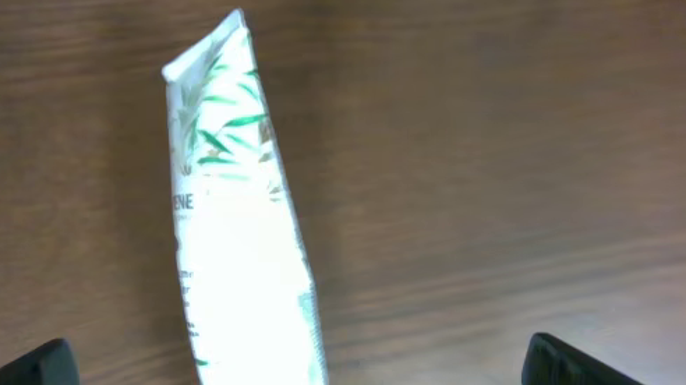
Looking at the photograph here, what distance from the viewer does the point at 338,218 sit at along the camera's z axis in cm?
24.9

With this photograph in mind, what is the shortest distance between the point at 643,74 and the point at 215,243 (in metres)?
0.316

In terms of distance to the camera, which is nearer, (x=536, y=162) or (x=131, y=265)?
(x=131, y=265)

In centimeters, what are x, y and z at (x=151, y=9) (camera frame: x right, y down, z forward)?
(-9.7, -9.2, 22.1)

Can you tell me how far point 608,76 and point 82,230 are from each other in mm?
336

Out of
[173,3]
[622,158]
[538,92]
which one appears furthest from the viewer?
[622,158]

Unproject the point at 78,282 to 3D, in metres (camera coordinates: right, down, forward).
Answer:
(-0.126, 0.043, 0.204)

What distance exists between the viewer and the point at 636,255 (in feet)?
1.047

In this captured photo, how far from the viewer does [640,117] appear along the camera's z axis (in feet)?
1.070

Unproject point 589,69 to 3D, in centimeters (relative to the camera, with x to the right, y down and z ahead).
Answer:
(16.1, -8.1, 31.3)

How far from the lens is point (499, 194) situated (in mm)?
285

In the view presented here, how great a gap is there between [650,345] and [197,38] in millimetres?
348

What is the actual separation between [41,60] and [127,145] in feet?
0.182

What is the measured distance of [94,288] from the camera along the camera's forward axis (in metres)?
0.206

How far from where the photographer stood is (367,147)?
0.257 metres

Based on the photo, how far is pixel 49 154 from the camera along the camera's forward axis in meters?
0.202

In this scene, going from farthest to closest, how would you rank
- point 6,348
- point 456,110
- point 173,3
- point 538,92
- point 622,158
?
point 622,158, point 538,92, point 456,110, point 173,3, point 6,348

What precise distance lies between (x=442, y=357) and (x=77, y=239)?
208mm

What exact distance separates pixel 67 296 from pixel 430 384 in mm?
200

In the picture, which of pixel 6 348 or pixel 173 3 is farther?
pixel 173 3

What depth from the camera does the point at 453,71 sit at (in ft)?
0.913

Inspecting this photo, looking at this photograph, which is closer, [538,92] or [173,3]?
[173,3]

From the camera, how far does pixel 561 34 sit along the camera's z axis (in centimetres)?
30.7
